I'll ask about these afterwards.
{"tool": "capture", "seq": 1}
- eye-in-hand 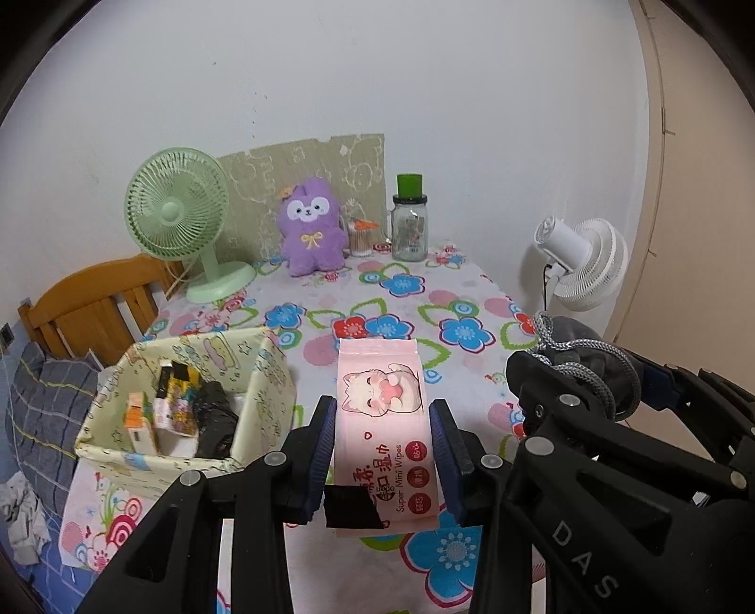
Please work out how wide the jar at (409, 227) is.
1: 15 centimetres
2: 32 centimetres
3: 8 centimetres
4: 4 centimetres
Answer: 3
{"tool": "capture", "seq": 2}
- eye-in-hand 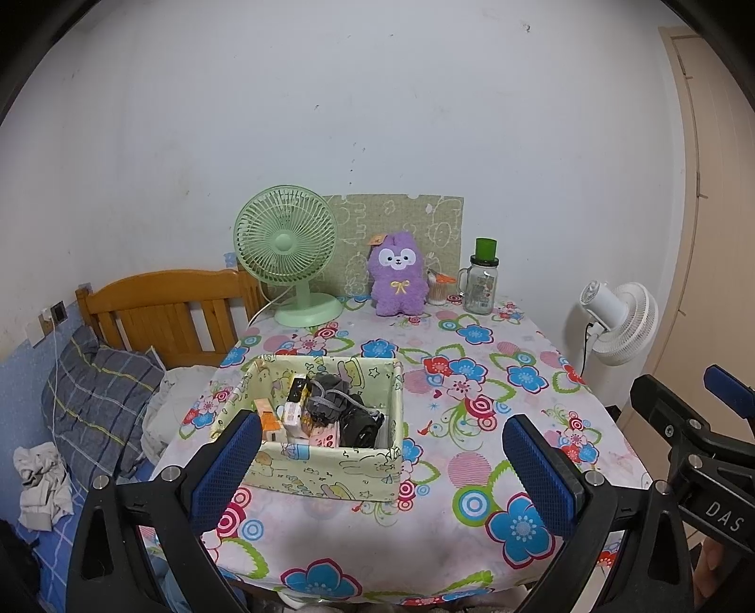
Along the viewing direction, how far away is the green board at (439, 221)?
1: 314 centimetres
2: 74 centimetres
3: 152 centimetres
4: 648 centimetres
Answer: 2
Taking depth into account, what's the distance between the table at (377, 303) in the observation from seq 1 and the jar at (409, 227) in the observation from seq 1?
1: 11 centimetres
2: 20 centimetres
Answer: 2
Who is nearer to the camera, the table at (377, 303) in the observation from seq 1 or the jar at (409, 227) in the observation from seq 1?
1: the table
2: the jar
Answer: 1
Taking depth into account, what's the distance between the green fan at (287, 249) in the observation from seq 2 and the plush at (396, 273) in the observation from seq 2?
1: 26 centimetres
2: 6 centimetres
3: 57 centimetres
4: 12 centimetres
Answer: 1
